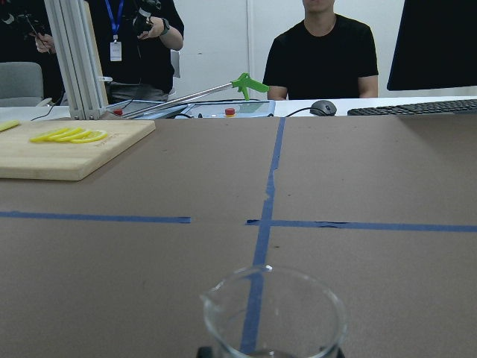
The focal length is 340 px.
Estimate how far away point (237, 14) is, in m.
2.38
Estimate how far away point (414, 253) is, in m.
0.27
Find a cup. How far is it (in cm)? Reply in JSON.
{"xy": [267, 311], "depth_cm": 19.0}
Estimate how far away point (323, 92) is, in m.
1.55
